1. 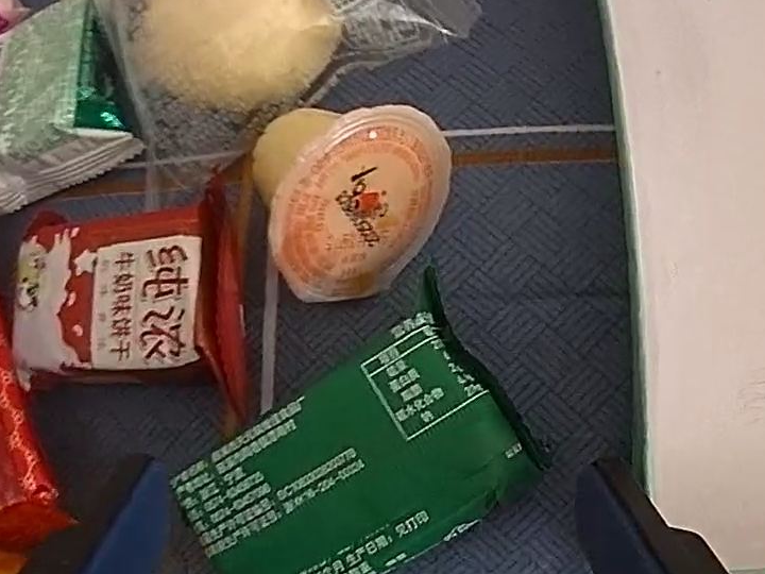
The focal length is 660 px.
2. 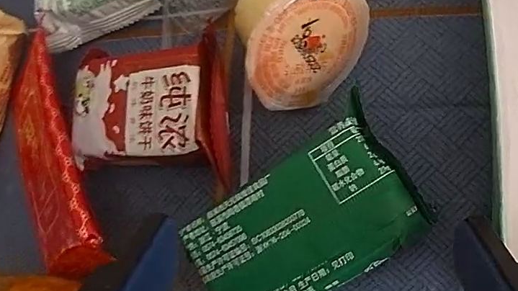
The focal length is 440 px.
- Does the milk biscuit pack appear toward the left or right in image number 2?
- left
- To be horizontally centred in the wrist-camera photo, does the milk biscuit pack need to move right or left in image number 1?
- right
